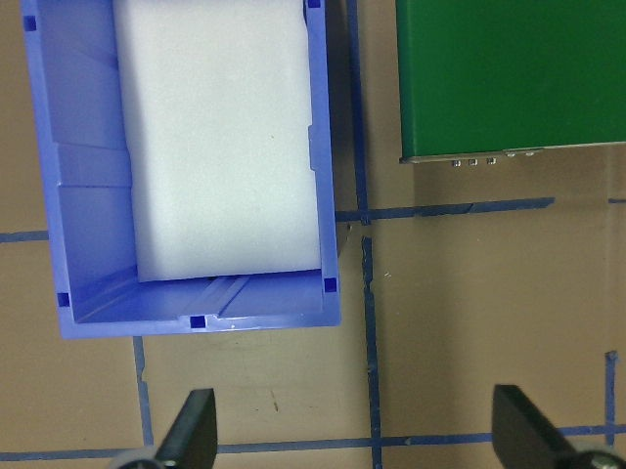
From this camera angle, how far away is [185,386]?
47.1 centimetres

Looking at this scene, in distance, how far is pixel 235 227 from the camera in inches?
16.33

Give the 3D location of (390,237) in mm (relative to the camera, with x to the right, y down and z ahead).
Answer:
(72, 3, 444)

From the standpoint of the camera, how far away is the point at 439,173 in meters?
0.435

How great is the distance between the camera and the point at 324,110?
30.1 centimetres

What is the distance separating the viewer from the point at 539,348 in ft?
1.477

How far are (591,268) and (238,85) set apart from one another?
37.7cm

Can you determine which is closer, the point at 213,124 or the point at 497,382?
the point at 213,124

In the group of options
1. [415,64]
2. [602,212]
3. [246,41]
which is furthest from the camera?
[602,212]

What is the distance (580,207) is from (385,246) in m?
0.189

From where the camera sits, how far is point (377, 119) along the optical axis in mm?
432

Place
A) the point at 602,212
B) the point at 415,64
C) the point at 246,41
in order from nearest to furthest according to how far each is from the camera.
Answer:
the point at 415,64 < the point at 246,41 < the point at 602,212

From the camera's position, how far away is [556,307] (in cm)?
44.5

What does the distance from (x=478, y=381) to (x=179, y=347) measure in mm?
307

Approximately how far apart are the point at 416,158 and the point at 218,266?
0.201 metres

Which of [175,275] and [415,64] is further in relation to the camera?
[175,275]

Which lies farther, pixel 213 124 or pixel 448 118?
pixel 213 124

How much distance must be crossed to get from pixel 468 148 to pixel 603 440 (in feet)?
1.117

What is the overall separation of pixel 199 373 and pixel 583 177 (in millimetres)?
426

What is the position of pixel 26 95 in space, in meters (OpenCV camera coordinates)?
(-0.285, -0.137, 0.443)

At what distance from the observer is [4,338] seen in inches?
18.63

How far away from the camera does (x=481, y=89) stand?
14.19 inches

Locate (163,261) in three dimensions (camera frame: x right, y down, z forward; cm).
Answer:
(-14.2, 2.4, 41.9)
